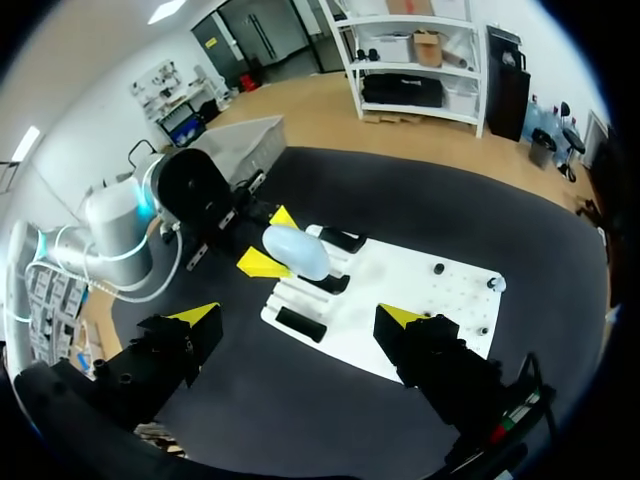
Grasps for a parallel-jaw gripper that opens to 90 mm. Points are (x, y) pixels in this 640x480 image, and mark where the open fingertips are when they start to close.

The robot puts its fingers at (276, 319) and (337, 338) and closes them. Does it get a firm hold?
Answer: Yes

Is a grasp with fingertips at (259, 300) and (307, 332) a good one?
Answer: No

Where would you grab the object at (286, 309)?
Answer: [[298, 341], [314, 311]]

